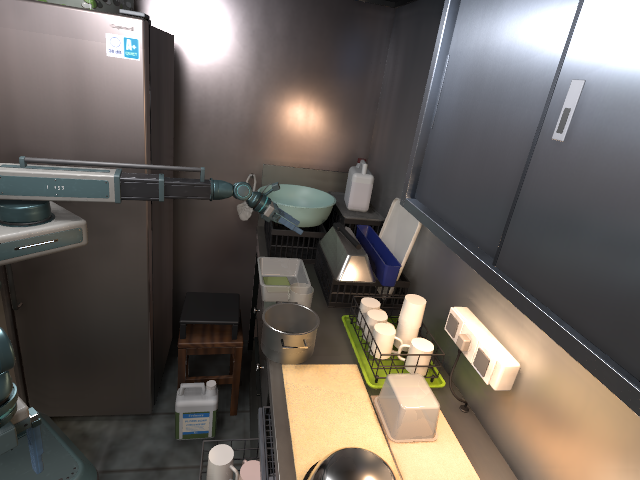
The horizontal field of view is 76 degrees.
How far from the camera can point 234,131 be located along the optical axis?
217.7 cm

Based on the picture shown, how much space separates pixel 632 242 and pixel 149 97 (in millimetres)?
1514

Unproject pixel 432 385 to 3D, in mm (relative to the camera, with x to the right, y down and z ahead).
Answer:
(354, 458, 1279)

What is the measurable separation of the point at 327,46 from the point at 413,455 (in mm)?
1882

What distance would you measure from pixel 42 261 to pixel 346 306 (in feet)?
4.001

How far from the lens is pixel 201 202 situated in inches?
90.40

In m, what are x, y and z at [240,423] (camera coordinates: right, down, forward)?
(-0.405, 0.935, 2.072)

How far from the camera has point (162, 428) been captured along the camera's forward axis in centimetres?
197.9

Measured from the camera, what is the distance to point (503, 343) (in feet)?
3.659

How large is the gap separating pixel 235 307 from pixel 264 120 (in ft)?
3.272

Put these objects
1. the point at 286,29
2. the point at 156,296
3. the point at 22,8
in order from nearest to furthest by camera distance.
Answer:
the point at 22,8
the point at 156,296
the point at 286,29

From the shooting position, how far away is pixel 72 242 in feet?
4.049

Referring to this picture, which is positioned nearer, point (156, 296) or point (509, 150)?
point (509, 150)

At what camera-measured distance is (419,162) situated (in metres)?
1.055

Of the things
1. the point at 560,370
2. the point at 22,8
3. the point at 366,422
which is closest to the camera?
the point at 560,370

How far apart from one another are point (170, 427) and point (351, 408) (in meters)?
1.249

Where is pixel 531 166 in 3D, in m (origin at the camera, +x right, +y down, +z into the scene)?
(0.334, -0.116, 0.642)

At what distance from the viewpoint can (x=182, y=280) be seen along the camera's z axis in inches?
96.94

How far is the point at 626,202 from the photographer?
0.483 metres

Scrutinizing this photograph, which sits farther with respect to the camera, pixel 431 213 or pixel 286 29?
pixel 286 29

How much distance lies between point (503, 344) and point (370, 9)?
1.752 metres

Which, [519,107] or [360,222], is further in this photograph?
[360,222]

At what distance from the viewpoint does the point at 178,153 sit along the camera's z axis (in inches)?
85.50
